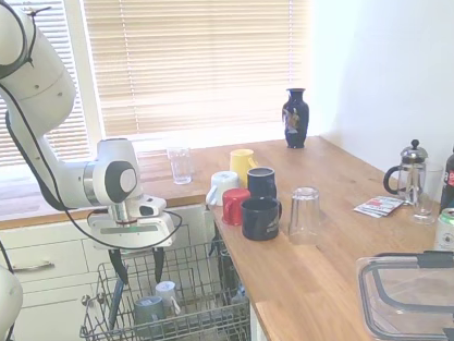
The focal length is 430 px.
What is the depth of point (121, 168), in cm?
86.0
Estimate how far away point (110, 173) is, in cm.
83.9
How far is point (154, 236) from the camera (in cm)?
98.2
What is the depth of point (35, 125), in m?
0.70
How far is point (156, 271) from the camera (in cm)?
101.7
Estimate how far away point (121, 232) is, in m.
0.99
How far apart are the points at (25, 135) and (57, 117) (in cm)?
8.4
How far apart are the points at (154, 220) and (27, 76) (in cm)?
42.0
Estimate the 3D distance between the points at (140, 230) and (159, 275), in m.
0.12
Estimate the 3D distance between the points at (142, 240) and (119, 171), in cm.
20.2
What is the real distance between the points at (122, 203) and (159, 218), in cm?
8.7
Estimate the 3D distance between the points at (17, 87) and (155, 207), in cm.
38.6
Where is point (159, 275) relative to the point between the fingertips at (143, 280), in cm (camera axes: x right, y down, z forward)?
4.4, -1.7, -2.6
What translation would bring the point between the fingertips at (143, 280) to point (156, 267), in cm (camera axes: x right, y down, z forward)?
3.7, -3.6, -3.0
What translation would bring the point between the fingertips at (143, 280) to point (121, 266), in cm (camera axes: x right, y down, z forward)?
-4.9, -3.7, -1.5
